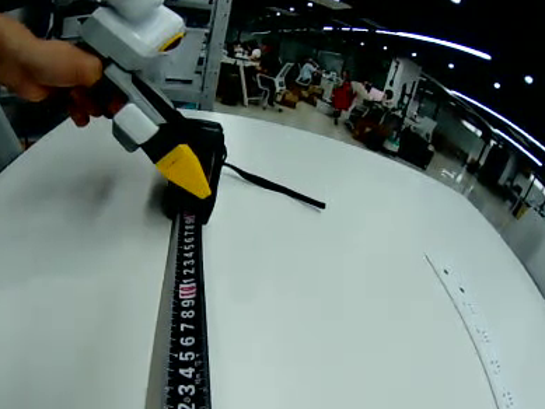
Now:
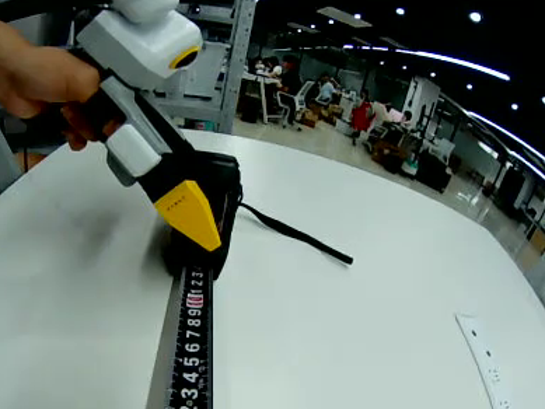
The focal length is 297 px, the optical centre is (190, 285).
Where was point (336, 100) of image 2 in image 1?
[317, 80]
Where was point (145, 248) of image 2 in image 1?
[146, 198]
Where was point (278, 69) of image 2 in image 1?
[257, 52]
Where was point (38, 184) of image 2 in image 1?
[42, 155]
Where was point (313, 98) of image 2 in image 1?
[293, 80]
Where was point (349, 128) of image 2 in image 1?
[330, 108]
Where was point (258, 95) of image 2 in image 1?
[238, 78]
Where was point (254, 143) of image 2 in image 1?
[238, 118]
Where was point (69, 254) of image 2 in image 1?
[77, 207]
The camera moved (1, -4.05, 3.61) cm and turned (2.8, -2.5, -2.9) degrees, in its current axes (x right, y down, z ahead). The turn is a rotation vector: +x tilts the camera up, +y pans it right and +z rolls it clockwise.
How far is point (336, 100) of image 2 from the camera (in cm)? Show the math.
Same point in image 1: (317, 80)
Lens distortion: too large to triangulate
Depth by eye ≈ 409.7 cm
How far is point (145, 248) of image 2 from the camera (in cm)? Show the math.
Same point in image 1: (146, 198)
Lens distortion: small
Without the rotation = (146, 198) rotated by (-2.8, 2.5, 2.9) degrees = (164, 212)
Disparity in y = 212 - 248 = -36 px
Pixels from centre = 212 - 285 = -73 px
Depth = (focal length * move down - pixels from centre * move ahead) / disparity = (297 * (-4.05) - (-73) * 3.61) / (-36) = (-1202.85 - (-263.53)) / (-36) = -939.32 / (-36) = 26.1 cm
